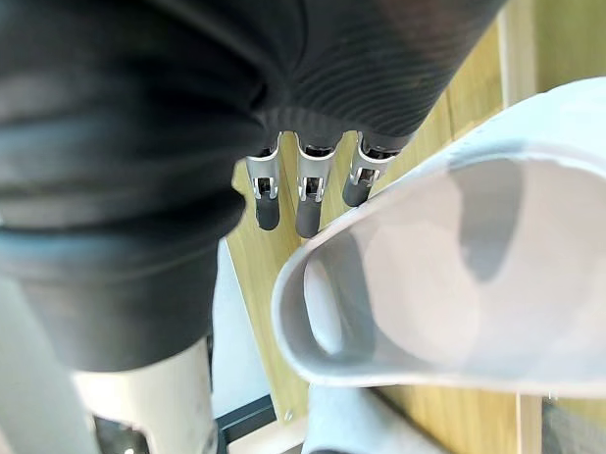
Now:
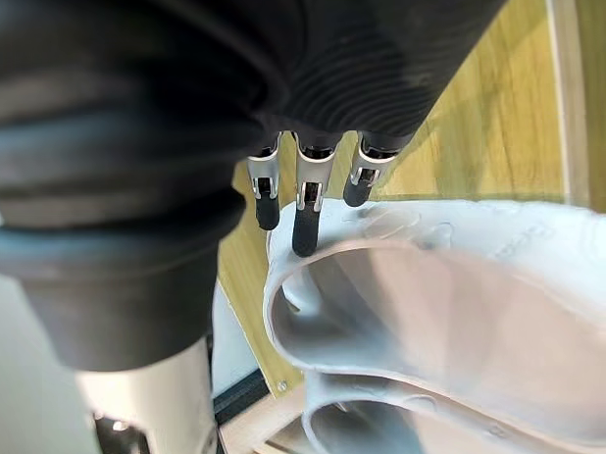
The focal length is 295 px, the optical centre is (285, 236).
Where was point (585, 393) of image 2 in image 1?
out of view
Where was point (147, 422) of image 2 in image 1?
on the gripper
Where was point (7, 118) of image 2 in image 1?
on the gripper
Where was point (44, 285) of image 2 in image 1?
on the gripper
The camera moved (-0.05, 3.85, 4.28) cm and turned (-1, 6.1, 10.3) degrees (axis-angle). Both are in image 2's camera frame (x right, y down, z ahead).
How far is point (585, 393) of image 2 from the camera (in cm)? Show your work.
Match in image 1: out of view, so can't triangulate
Estimated depth ~ 12.2 cm
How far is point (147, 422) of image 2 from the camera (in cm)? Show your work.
Match in image 1: it moves with the camera, so can't triangulate
Estimated depth ~ 6.1 cm
